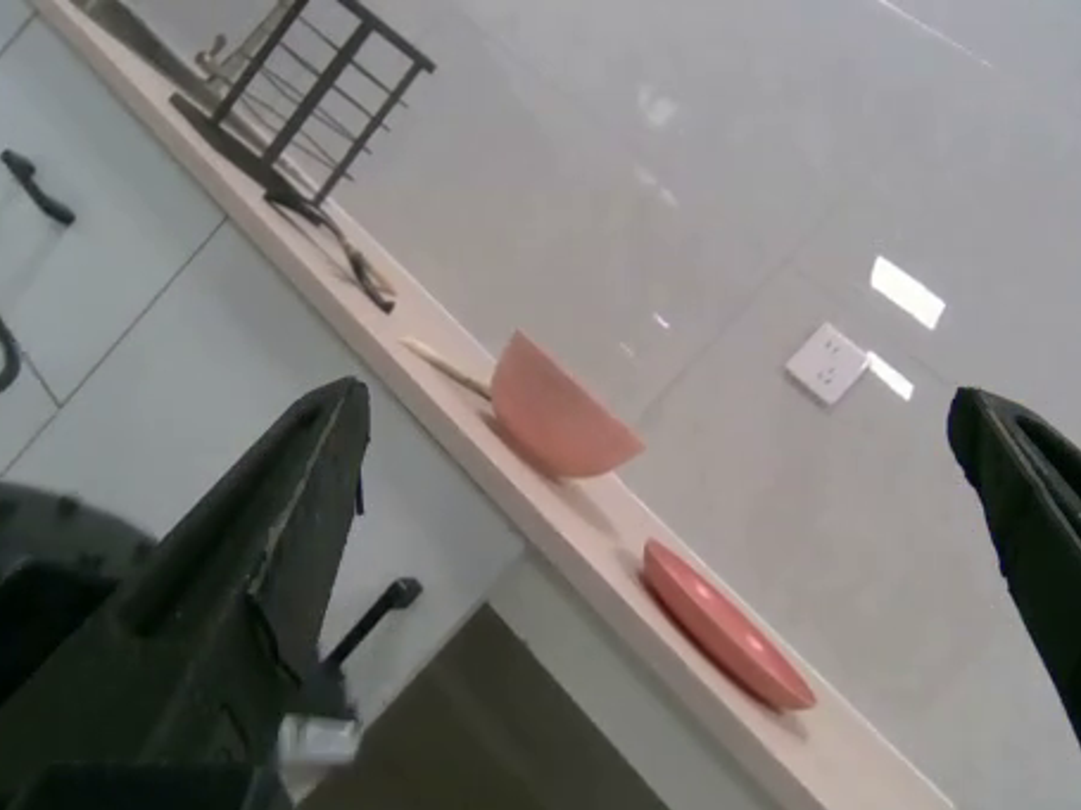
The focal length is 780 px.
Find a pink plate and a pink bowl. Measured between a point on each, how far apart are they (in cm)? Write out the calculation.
Pink plate: pixel (709, 616), depth ≈ 52.0 cm
Pink bowl: pixel (566, 435), depth ≈ 60.9 cm
Gap across the image ≈ 15.7 cm
Depth gap = 60.9 − 52.0 = 8.9 cm
Straight-line distance = √(gap across the image² + depth gap²) = √(15.7² + 8.9²) = 18.0 cm
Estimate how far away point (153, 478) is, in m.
0.615
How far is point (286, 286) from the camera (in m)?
0.599
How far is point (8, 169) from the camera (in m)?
0.739
